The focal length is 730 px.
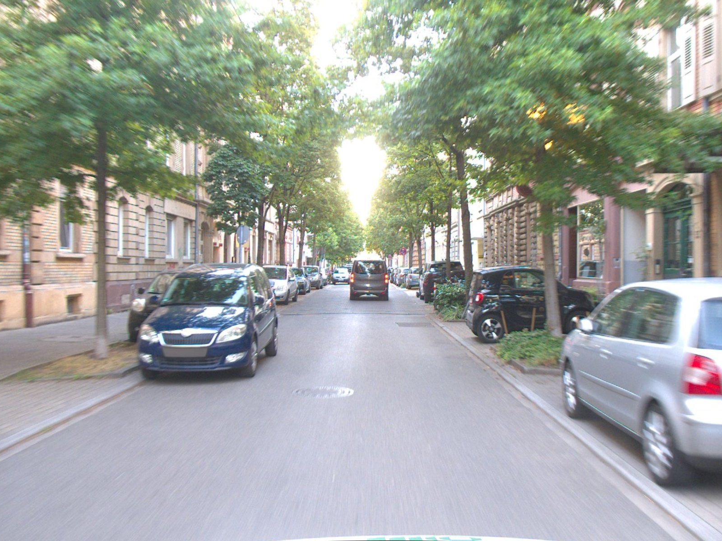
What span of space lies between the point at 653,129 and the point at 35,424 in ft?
32.7

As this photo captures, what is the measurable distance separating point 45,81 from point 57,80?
202 millimetres

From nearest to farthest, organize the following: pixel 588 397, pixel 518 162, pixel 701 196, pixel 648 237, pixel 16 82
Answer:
1. pixel 588 397
2. pixel 16 82
3. pixel 518 162
4. pixel 701 196
5. pixel 648 237

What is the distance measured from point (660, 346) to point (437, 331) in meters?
13.0

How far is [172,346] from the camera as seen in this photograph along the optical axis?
9.96 meters

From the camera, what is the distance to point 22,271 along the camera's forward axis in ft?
56.1

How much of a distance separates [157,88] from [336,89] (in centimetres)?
292

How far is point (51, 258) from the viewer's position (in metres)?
18.6

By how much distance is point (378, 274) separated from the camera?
34019 millimetres

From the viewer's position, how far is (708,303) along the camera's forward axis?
16.7 feet

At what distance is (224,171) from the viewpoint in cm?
2388

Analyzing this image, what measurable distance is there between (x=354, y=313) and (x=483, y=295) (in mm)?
11520

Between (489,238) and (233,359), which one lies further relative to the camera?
(489,238)

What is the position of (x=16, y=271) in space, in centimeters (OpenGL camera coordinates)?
(-793, -1, -1704)

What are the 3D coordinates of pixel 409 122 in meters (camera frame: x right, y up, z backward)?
(0.87, 2.50, -12.85)

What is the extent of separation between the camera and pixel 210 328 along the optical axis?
1006 centimetres

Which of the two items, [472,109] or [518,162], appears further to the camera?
[518,162]

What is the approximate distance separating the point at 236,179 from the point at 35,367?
13258 millimetres

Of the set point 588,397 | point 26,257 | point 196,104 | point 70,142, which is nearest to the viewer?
point 588,397

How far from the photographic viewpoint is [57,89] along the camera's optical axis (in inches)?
340

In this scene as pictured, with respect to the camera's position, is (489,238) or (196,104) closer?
(196,104)

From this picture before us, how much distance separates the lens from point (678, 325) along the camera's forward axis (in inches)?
209

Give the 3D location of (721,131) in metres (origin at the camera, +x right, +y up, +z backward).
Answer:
(5.85, 2.14, -11.60)
